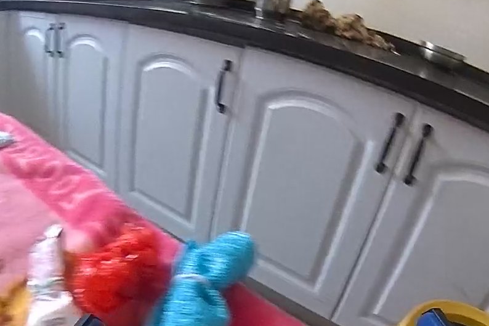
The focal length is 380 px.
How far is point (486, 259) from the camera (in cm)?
67.5
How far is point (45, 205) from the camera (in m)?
0.39
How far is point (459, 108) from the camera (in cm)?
58.8
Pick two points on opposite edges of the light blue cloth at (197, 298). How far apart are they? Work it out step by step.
Physical span ~ 5.0 cm
Opposite edges: (168, 287), (228, 311)
Span in pixels = sqrt((228 - 168)**2 + (311 - 287)**2) = 65 px
